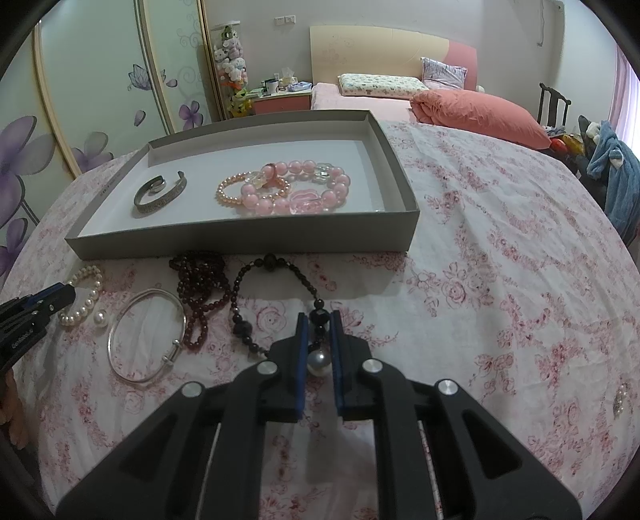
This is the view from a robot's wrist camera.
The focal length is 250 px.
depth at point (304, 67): 1605 millimetres.
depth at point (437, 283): 142 millimetres.
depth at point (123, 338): 124 millimetres.
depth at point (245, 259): 162 millimetres.
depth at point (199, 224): 137 millimetres.
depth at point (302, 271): 154 millimetres.
